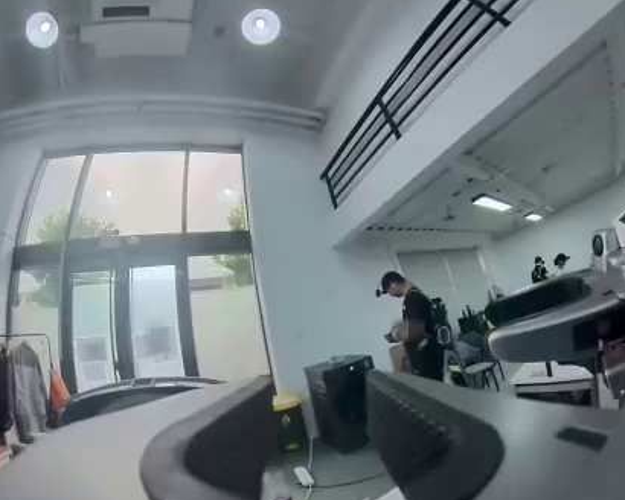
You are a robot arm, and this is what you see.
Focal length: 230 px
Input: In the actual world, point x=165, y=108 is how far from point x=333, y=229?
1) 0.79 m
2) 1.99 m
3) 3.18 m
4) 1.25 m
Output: 3
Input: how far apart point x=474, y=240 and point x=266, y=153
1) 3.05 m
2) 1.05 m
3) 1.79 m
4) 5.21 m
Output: 4
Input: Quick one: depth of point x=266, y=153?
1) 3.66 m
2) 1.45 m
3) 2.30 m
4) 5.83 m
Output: 1
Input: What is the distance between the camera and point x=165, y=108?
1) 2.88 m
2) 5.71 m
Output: 1
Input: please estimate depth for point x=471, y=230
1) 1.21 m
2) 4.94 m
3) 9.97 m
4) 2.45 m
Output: 2
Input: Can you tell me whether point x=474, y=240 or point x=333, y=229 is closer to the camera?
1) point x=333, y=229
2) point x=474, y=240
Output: 1
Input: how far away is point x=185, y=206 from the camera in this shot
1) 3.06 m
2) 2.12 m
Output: 1
